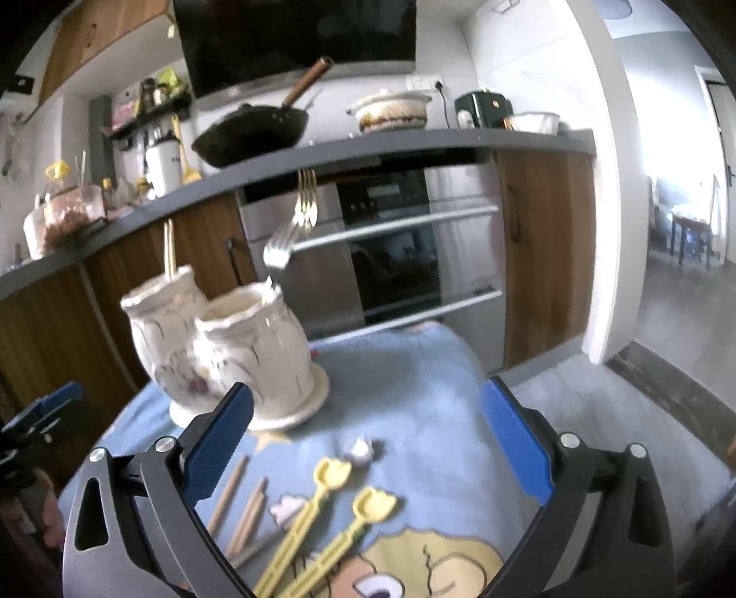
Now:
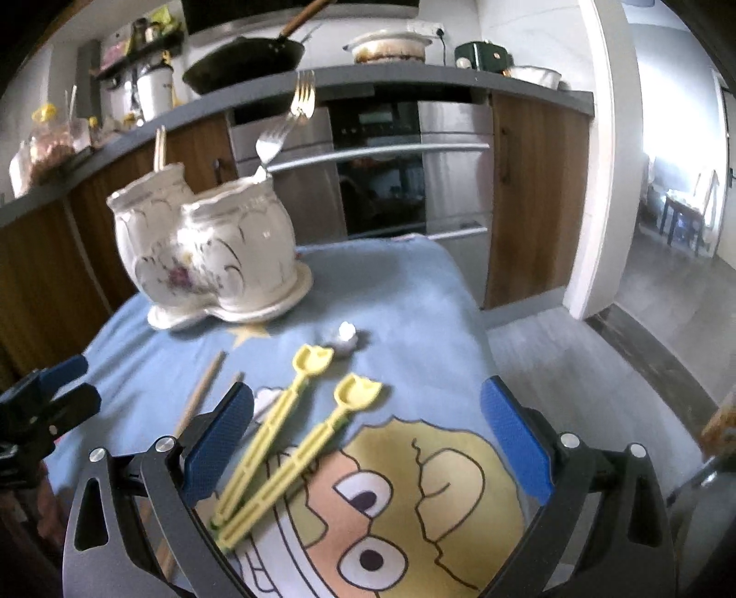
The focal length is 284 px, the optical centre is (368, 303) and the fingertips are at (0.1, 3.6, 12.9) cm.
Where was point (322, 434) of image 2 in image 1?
[343, 544]
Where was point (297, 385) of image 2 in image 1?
[319, 498]
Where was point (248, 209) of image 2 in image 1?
[261, 331]
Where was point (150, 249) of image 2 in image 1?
[168, 358]
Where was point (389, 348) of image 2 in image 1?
[403, 459]
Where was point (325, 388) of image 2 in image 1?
[345, 499]
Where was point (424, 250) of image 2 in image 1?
[437, 345]
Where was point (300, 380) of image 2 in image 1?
[321, 493]
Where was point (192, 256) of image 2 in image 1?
[209, 371]
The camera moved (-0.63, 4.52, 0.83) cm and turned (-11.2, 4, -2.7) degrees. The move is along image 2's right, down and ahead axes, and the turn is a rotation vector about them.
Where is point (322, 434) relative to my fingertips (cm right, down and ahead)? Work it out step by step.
Match in image 1: (343, 544)
Lens distortion: too large to triangulate
Depth ≈ 13.8 cm
Right of the camera ≈ -2.4 cm
Down from the camera ≈ 7.0 cm
Offset = (right, down, depth) − fingertips = (-2.4, 7.0, 13.8) − (0.1, 3.6, 12.9) = (-2.5, 3.4, 0.9) cm
Between the fingers? no
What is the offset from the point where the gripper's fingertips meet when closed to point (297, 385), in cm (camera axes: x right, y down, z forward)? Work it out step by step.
Match in image 1: (319, 498)
Lens distortion: too large to triangulate
Depth ≈ 16.6 cm
Right of the camera ≈ -4.3 cm
Down from the camera ≈ 5.0 cm
Offset = (right, down, depth) − fingertips = (-4.3, 5.0, 16.6) − (0.1, 3.6, 12.9) = (-4.4, 1.4, 3.7) cm
Between the fingers? no
